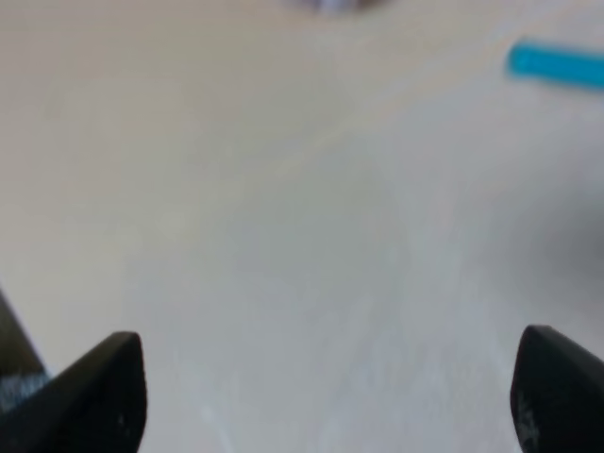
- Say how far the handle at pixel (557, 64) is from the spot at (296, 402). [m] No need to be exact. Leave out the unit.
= 0.27
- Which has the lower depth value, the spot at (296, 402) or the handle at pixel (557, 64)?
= handle at pixel (557, 64)
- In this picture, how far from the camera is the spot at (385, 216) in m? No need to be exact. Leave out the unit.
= 0.38
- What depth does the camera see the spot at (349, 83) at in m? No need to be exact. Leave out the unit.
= 0.38
